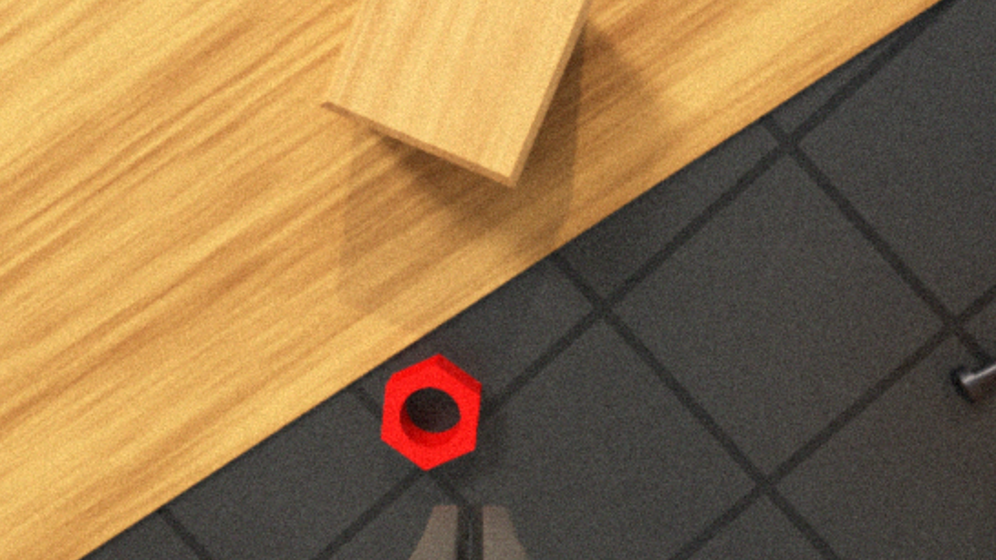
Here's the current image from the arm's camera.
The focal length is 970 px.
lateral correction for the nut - 0.011 m to the left
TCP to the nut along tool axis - 0.044 m
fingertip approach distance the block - 0.012 m
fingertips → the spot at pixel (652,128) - 0.088 m
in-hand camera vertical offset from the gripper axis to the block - 0.078 m up
